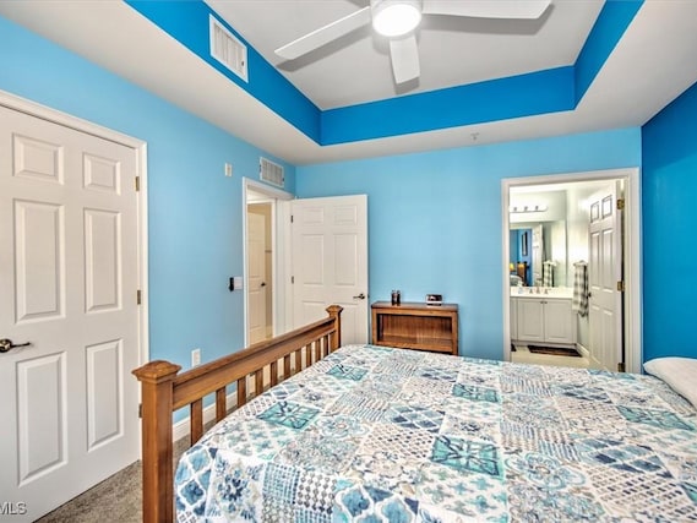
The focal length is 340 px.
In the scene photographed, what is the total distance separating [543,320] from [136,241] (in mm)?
4979

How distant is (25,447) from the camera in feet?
4.99

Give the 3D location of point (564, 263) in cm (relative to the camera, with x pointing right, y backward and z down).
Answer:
(314, -509, 4)

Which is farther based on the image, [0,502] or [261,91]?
[261,91]

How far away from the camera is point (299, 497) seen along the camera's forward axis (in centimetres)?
93

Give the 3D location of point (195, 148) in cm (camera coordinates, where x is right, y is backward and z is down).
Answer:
(-117, -250, -85)

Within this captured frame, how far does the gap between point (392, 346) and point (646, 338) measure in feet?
6.81

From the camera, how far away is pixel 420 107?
295 centimetres

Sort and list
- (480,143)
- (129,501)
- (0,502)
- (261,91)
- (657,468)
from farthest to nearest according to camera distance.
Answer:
1. (480,143)
2. (261,91)
3. (129,501)
4. (0,502)
5. (657,468)

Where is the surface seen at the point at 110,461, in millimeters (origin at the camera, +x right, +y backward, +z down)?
(-1396, -1910, 1170)

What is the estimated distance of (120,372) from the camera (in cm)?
197

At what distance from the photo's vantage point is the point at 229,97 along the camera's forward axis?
2224 millimetres

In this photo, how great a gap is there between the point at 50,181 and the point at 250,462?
168cm

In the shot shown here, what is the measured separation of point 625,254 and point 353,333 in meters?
2.55

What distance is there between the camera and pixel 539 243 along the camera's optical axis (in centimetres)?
525

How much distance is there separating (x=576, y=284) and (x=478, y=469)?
175 inches

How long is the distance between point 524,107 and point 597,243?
189 centimetres

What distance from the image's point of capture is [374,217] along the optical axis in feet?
12.1

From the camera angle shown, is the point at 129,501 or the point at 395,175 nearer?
the point at 129,501

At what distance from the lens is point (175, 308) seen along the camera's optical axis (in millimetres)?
2326

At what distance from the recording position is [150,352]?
213cm

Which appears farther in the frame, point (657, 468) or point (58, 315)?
point (58, 315)

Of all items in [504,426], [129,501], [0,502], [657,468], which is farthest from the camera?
[129,501]
